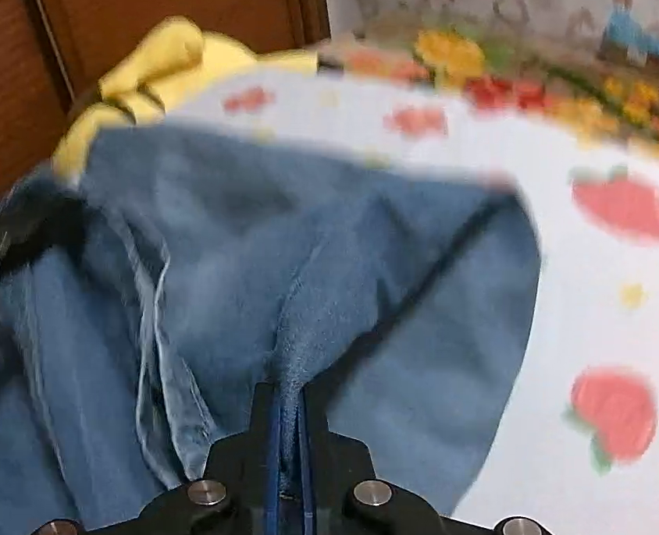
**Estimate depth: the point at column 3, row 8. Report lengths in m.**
Estimated at 0.555 meters.

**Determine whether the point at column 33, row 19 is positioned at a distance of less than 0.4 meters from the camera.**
no

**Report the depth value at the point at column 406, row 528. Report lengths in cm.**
The depth is 7.0 centimeters.

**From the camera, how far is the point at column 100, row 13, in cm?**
Looks like 70.4 centimeters.

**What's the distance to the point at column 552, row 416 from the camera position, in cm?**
Somewhere near 17.2 centimeters.

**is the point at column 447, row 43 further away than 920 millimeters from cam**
yes

